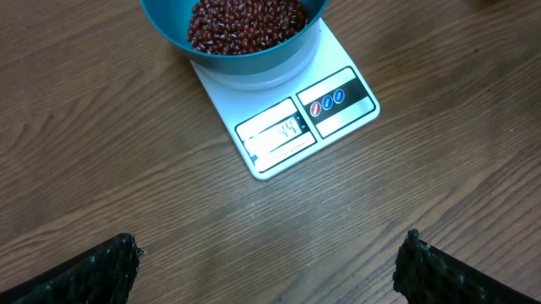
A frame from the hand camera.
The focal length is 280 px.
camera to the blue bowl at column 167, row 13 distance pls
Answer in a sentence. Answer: The blue bowl has a depth from the camera of 0.257 m.
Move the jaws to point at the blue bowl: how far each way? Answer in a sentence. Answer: To face the blue bowl head-on, the hand should translate 0.097 m left and 0.078 m up.
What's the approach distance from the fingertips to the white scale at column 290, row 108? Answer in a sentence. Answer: Depth-wise, along the approach, the white scale lies in front of the fingers by 0.205 m.
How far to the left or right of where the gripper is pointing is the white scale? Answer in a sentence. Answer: With respect to the gripper tips, the lateral displacement of the white scale is 0.020 m right.
